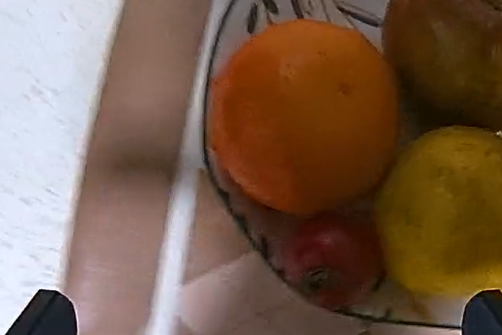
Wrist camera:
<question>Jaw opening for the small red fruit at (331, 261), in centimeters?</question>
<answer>3.1</answer>
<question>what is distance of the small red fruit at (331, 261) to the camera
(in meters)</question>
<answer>0.155</answer>
